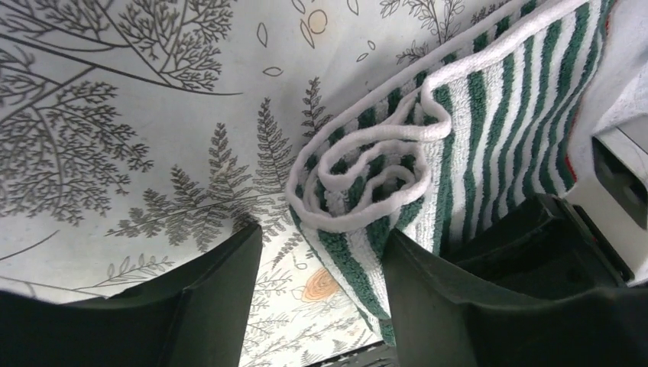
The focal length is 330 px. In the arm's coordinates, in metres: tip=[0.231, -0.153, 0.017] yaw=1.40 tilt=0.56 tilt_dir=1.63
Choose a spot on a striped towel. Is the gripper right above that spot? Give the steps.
Striped towel: pixel (494, 92)
Going straight down, the gripper lands at: (319, 229)
Offset right in the image ≈ 0.089 m
Offset up in the image ≈ 0.047 m
Image right, in the arm's axes = (cos(yaw), sin(yaw)) = (cos(1.40), sin(1.40)) = (0.170, 0.985)
Image up, in the arm's axes = (-sin(yaw), cos(yaw)) = (-0.985, 0.170)
Move = offset right · image right + offset up · image up = 0.089 · (0.170, 0.985) + 0.047 · (-0.985, 0.170) = (-0.031, 0.096) m
Target = tip + move = (0.231, -0.153) + (-0.031, 0.096) = (0.200, -0.057) m
Distance to move = √((-0.031)² + 0.096²) = 0.101 m
Lined up (within 0.02 m)? 0.101 ≥ 0.02, so no
